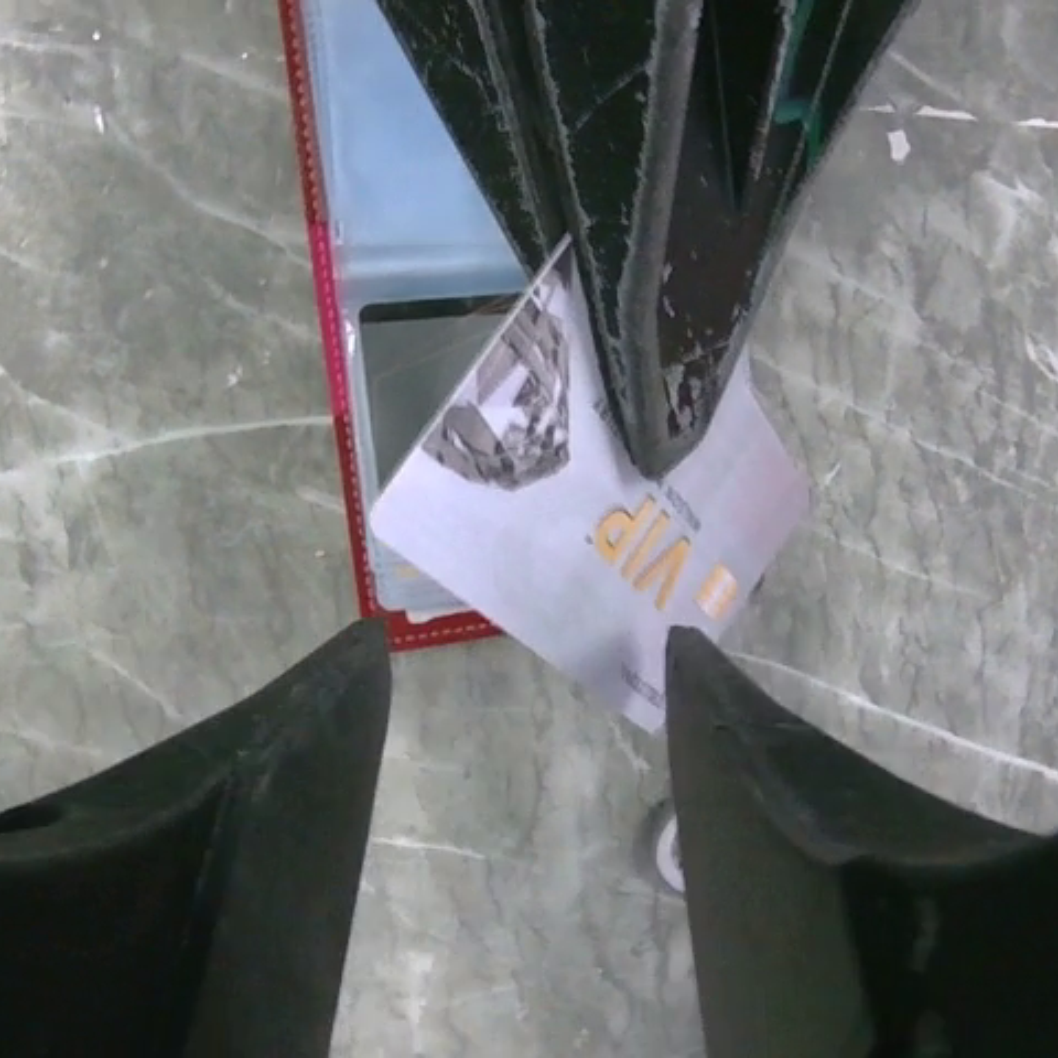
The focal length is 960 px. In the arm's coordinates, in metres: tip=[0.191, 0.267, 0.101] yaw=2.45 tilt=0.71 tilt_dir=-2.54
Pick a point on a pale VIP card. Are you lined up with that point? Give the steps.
Pale VIP card: pixel (611, 541)
Spot straight below the gripper: (451, 531)
Offset right in the picture ≈ 0.012 m
Offset up in the picture ≈ 0.018 m
Picture right, in the arm's axes = (cos(yaw), sin(yaw)) = (cos(2.45), sin(2.45)) = (-0.770, 0.638)
Picture up, in the arm's axes = (-sin(yaw), cos(yaw)) = (-0.638, -0.770)
Move = offset right · picture right + offset up · picture up = 0.012 · (-0.770, 0.638) + 0.018 · (-0.638, -0.770) = (-0.021, -0.006) m
Target = tip + move = (0.191, 0.267) + (-0.021, -0.006) = (0.170, 0.261) m
Distance to move = √((-0.021)² + (-0.006)²) = 0.022 m
Lined up (within 0.02 m)? 0.022 ≥ 0.02, so no
